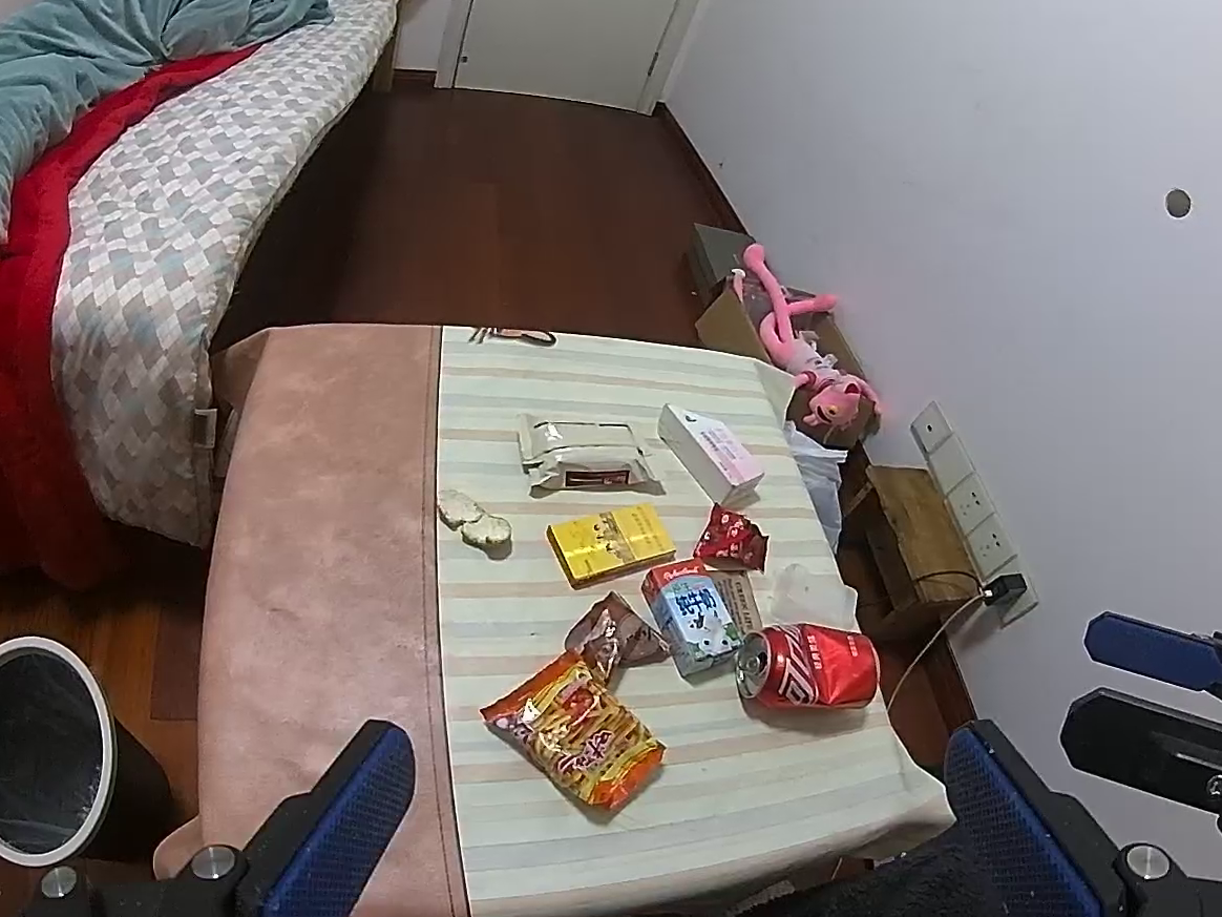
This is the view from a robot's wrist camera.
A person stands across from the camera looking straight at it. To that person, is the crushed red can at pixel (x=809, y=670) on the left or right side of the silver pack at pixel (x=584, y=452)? left
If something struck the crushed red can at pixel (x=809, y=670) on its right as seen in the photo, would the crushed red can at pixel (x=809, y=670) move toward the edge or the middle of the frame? the middle
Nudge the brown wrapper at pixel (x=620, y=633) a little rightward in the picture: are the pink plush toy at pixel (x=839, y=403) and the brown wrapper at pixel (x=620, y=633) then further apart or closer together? closer together
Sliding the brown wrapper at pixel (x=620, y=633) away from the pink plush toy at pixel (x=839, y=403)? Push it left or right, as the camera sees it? left
